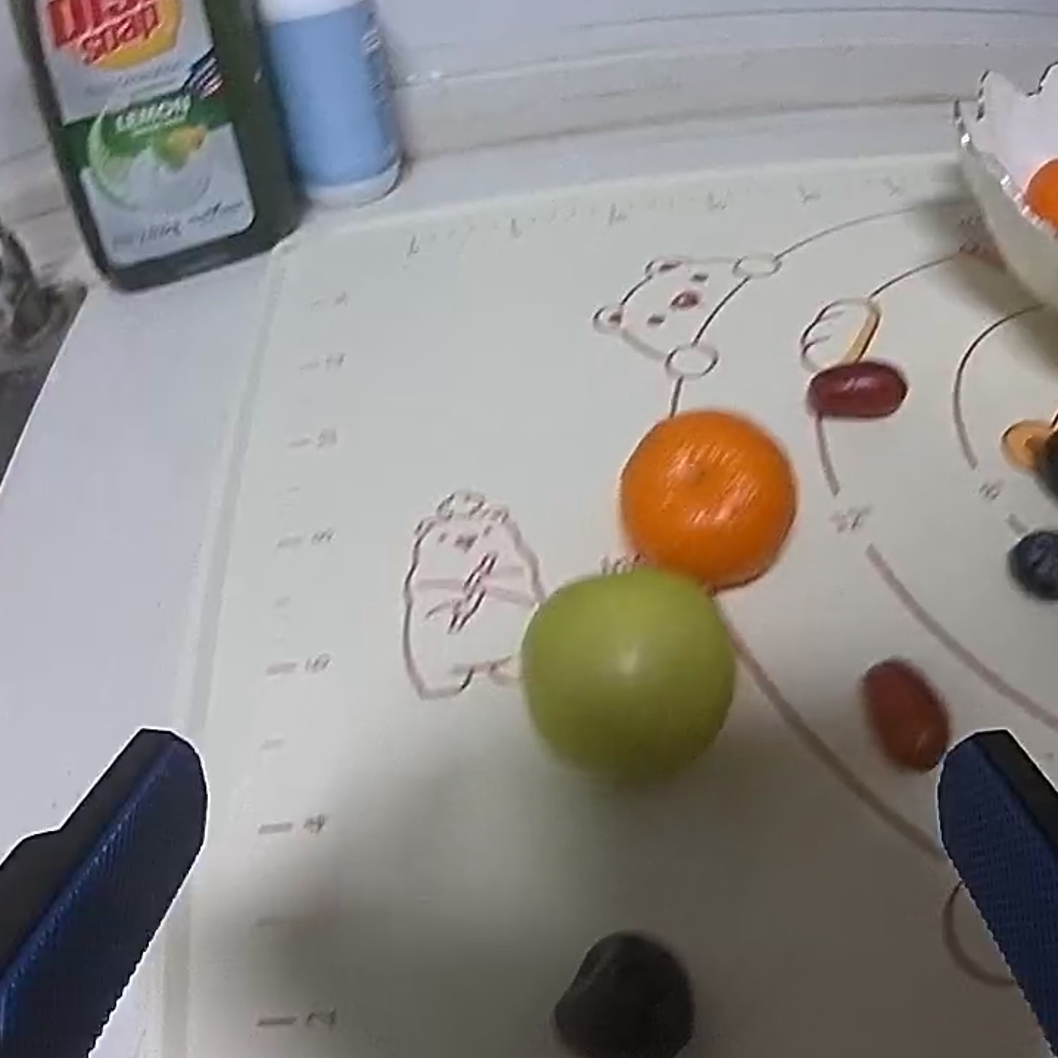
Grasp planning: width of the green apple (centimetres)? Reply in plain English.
4.5 cm
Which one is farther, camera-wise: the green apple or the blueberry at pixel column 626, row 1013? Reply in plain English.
The green apple, by depth.
